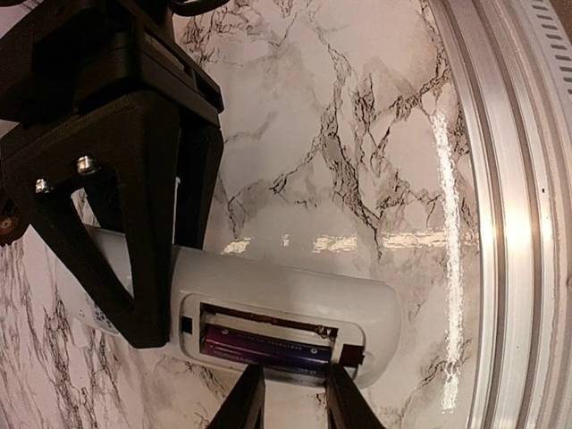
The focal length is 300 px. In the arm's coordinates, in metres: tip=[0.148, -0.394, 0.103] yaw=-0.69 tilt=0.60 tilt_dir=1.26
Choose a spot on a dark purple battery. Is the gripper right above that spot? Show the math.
Dark purple battery: pixel (231, 344)
Going straight down, the gripper lands at: (294, 377)
Offset right in the image ~ -0.019 m
Offset up in the image ~ 0.013 m
Image right, in the arm's axes = (cos(yaw), sin(yaw)) = (cos(-0.69), sin(-0.69)) = (0.771, -0.637)
Image up, in the arm's axes = (-sin(yaw), cos(yaw)) = (0.637, 0.771)
Move = offset right * image right + offset up * image up = -0.019 * (0.771, -0.637) + 0.013 * (0.637, 0.771) = (-0.006, 0.022) m
New position = tip + move = (0.148, -0.394) + (-0.006, 0.022) = (0.142, -0.372) m
Length of the move = sqrt((-0.006)**2 + 0.022**2) = 0.023 m
Lined up (within 0.02 m)? 0.023 >= 0.02, so no
